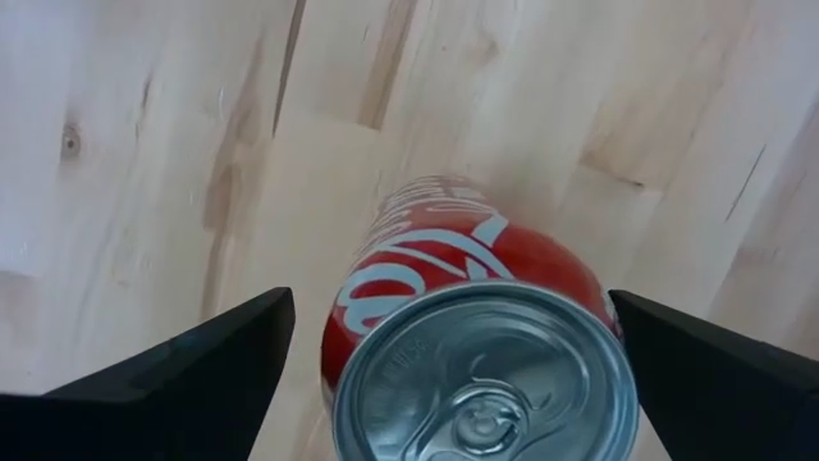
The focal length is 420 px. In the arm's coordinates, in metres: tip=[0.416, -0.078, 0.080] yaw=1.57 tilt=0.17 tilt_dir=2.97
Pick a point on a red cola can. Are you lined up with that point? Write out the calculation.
Red cola can: pixel (476, 370)
Spot straight below the gripper: (451, 307)
Error right in the picture ≈ 0.004 m
Error up in the picture ≈ -0.009 m
Picture right, in the arm's axes = (cos(yaw), sin(yaw)) = (cos(1.57), sin(1.57)) = (0.001, 1.000)
Picture up, in the arm's axes = (-sin(yaw), cos(yaw)) = (-1.000, 0.001)
Move = error right × picture right + error up × picture up = 0.004 × (0.001, 1.000) + (-0.009) × (-1.000, 0.001) = (0.009, 0.004) m
Target = tip + move = (0.416, -0.078) + (0.009, 0.004) = (0.425, -0.074) m
Distance to move = √(0.009² + 0.004²) = 0.010 m
Lined up (within 0.02 m)? 0.010 < 0.02, so yes
